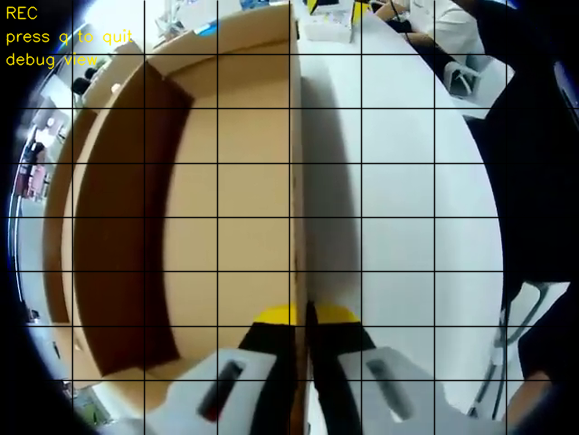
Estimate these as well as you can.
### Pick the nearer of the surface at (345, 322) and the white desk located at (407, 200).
The surface at (345, 322)

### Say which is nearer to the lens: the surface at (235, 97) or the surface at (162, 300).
The surface at (162, 300)

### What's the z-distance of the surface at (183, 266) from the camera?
About 13.4 centimetres

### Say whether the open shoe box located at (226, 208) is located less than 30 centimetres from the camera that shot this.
Yes

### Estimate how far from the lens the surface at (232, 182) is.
About 14.3 centimetres

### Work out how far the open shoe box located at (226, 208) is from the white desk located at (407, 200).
About 14.1 centimetres

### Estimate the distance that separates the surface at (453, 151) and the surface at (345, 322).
About 18.3 centimetres

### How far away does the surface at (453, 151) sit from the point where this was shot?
About 13.7 centimetres

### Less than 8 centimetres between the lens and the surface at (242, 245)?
No

